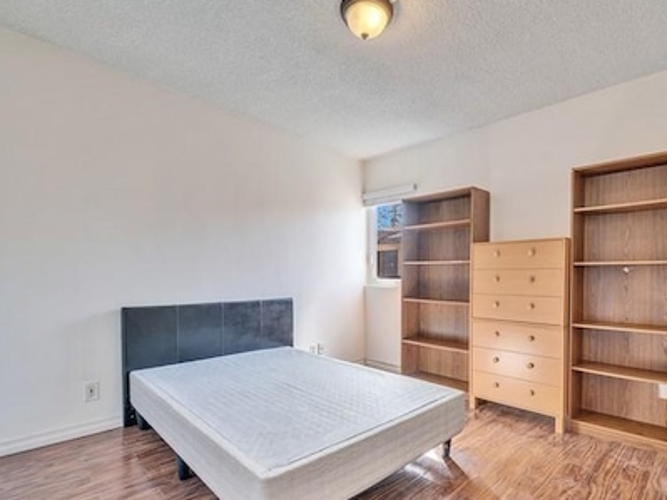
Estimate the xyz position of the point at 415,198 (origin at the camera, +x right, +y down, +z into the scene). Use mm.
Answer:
(785, -462, 3598)

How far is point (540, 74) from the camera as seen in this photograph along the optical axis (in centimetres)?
264

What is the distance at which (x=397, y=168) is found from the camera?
13.8 ft

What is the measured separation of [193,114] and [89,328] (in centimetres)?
176

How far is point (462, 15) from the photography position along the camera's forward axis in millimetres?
2128

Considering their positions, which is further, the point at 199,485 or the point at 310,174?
the point at 310,174

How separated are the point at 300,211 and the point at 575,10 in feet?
8.54

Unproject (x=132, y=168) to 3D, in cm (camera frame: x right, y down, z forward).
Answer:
(-140, -56, 287)

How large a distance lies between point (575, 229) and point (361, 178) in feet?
8.08

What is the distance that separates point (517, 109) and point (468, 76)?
28.4 inches

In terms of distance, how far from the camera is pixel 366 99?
312 centimetres

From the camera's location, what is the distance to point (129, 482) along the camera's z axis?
1985 millimetres

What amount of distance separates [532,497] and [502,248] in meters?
1.72

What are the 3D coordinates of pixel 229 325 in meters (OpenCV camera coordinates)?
(-0.85, 0.65, 3.24)

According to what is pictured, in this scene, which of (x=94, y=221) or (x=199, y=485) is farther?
(x=94, y=221)

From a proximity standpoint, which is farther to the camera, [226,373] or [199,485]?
[226,373]

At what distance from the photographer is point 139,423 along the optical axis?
2675mm

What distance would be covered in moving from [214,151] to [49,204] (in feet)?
4.02

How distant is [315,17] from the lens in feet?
7.23

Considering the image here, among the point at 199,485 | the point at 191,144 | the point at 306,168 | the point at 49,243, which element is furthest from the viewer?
the point at 306,168

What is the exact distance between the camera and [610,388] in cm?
255

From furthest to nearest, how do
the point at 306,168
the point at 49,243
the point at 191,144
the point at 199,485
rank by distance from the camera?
the point at 306,168, the point at 191,144, the point at 49,243, the point at 199,485

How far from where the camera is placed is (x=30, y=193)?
2.50m
